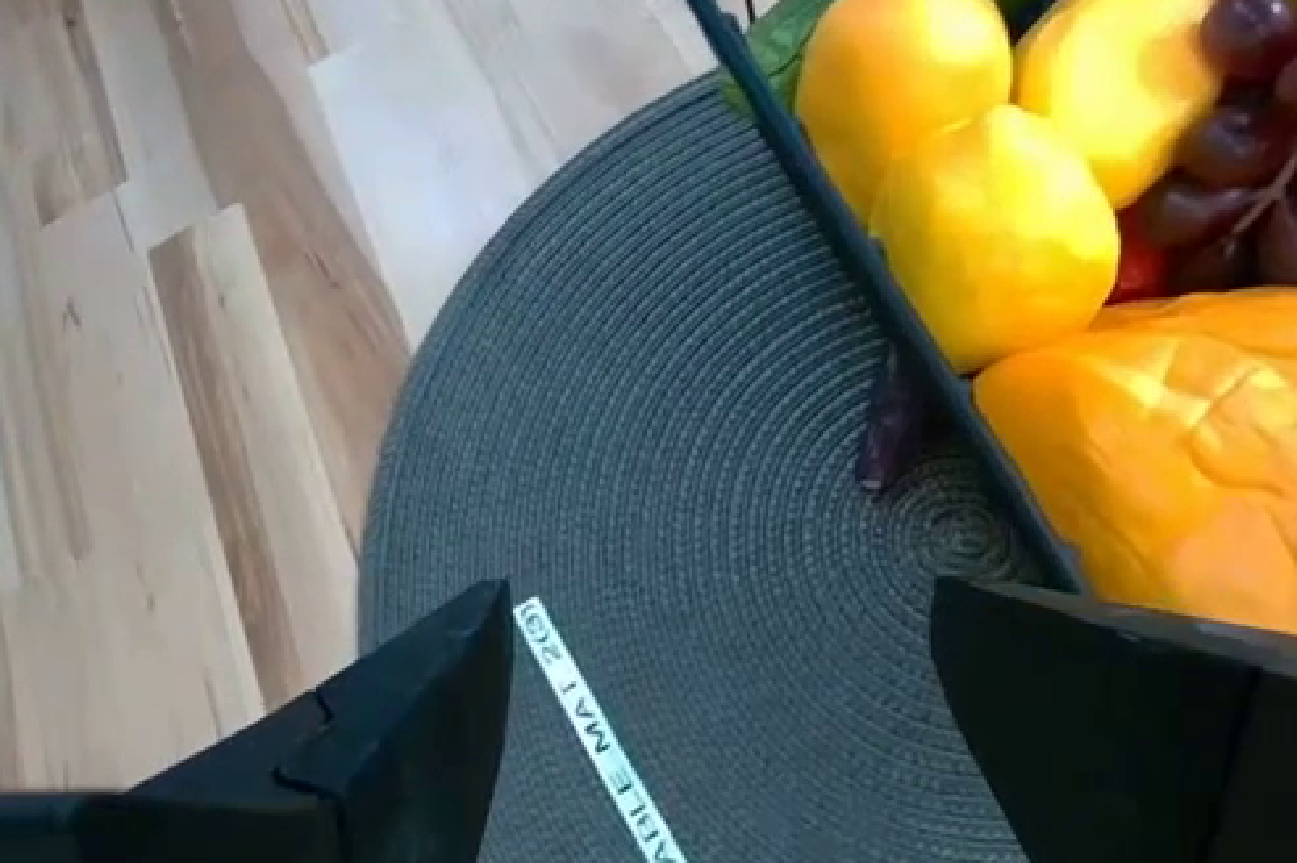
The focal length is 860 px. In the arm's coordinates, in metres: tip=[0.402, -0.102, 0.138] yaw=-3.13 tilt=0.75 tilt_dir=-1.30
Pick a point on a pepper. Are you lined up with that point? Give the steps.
Pepper: at (1248, 514)
Where the gripper would land if it went straight down: (800, 709)
Offset right in the image: about 0.082 m
Offset up in the image: about 0.023 m
Image right, in the arm's axes = (cos(yaw), sin(yaw)) = (cos(-3.13), sin(-3.13)) = (-1.000, -0.012)
Image up, in the arm's axes = (-sin(yaw), cos(yaw)) = (0.012, -1.000)
Move = offset right * image right + offset up * image up = 0.082 * (-1.000, -0.012) + 0.023 * (0.012, -1.000) = (-0.082, -0.024) m
Goal = tip + move = (0.402, -0.102) + (-0.082, -0.024) = (0.320, -0.126) m
Length of the move = sqrt((-0.082)^2 + (-0.024)^2) = 0.085 m
Lined up (within 0.02 m)? 0.085 >= 0.02, so no
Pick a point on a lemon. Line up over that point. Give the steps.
Lemon: at (990, 217)
Where the gripper would land if it went straight down: (800, 709)
Offset right in the image: about 0.050 m
Offset up in the image: about 0.089 m
Image right, in the arm's axes = (cos(yaw), sin(yaw)) = (cos(-3.13), sin(-3.13)) = (-1.000, -0.012)
Image up, in the arm's axes = (-sin(yaw), cos(yaw)) = (0.012, -1.000)
Move = offset right * image right + offset up * image up = 0.050 * (-1.000, -0.012) + 0.089 * (0.012, -1.000) = (-0.049, -0.090) m
Goal = tip + move = (0.402, -0.102) + (-0.049, -0.090) = (0.353, -0.192) m
Length of the move = sqrt((-0.049)^2 + (-0.090)^2) = 0.102 m
Already lined up (within 0.02 m)? 0.102 >= 0.02, so no
